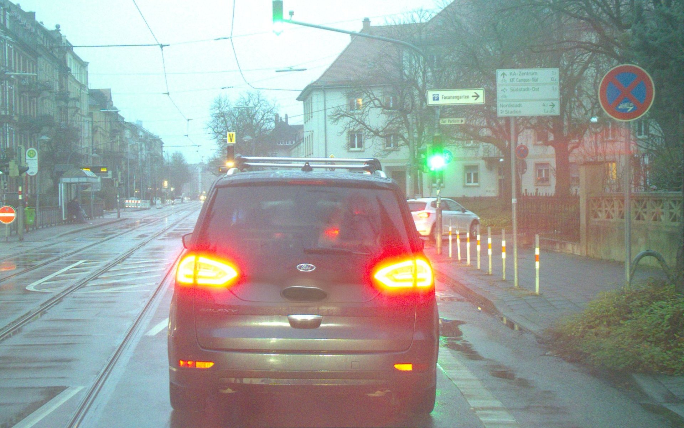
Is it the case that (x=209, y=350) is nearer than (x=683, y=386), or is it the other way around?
(x=209, y=350)

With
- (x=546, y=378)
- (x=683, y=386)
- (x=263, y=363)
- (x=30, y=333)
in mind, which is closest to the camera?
(x=263, y=363)

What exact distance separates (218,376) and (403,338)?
1160 millimetres

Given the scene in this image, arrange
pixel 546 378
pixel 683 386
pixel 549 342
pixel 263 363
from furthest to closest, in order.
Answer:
pixel 549 342
pixel 546 378
pixel 683 386
pixel 263 363

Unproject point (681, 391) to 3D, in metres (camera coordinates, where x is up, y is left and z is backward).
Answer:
(-1.47, -2.78, -9.94)

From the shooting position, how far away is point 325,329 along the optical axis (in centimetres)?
749

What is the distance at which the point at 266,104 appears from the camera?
43954 millimetres

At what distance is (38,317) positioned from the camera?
4261 centimetres

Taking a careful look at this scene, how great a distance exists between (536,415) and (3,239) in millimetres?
35903

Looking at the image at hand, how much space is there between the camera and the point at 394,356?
7.54m

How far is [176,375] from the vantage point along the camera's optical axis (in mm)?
7521

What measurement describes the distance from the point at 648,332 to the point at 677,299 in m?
1.28

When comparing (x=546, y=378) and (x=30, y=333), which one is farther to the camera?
(x=30, y=333)

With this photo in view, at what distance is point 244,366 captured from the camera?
7498 millimetres

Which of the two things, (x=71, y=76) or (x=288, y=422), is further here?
(x=71, y=76)

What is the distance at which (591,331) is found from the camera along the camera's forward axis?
41.6ft

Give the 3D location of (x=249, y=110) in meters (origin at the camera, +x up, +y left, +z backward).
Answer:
(3.57, 3.26, -44.16)

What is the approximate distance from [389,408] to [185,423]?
4.78 ft

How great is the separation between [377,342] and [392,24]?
80.5 ft

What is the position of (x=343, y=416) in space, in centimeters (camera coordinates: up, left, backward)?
(-127, -2, -755)

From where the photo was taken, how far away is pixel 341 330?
7.47 m

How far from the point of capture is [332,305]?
7502 mm

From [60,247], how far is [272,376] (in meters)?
36.7
